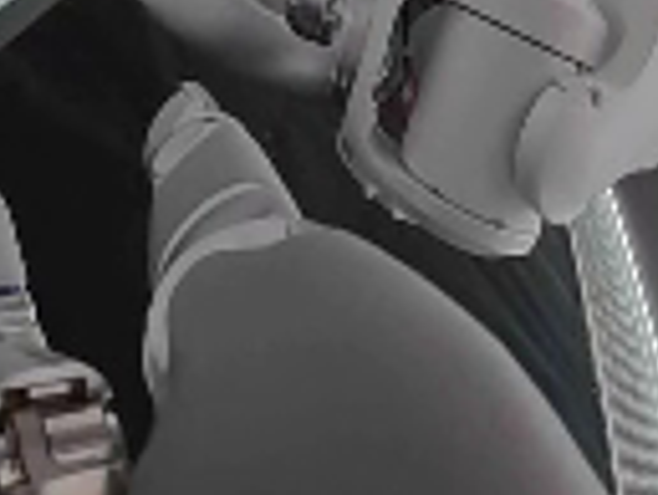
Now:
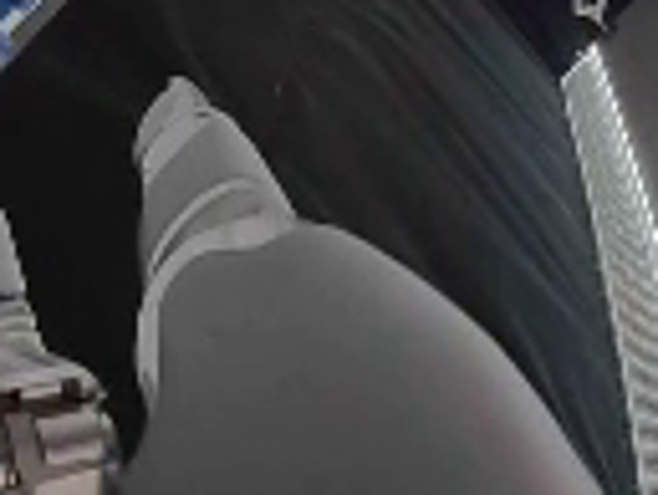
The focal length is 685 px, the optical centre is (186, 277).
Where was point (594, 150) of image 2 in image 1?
[583, 222]
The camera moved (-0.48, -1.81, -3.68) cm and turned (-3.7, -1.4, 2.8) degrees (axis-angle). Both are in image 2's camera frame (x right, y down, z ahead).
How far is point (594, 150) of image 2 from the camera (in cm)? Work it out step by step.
Same point in image 1: (583, 222)
Lens distortion: too large to triangulate
Estimated depth ~ 247.4 cm
